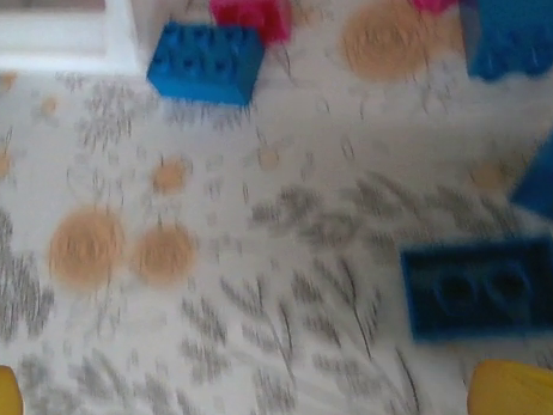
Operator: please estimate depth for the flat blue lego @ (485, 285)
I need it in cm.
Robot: about 15.9 cm
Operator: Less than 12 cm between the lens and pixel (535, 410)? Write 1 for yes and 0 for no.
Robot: 1
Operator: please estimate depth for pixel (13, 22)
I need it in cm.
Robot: about 21.2 cm
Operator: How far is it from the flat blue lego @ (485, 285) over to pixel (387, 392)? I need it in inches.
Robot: about 2.1 in
